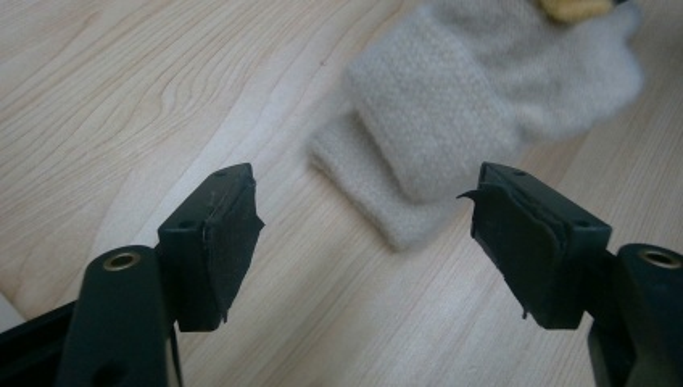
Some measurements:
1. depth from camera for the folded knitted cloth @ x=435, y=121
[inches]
6.1 in.
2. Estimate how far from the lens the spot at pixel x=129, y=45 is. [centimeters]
20.1 cm.
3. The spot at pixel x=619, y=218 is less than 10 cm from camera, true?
No.
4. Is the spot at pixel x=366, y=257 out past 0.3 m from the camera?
No.
